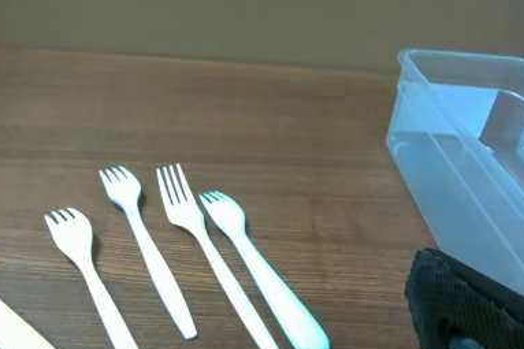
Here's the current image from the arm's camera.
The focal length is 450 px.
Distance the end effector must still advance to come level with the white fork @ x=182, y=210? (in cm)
21.3
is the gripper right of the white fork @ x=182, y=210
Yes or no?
yes
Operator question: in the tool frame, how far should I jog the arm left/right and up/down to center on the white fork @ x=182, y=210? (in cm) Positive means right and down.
-1.6, 15.2
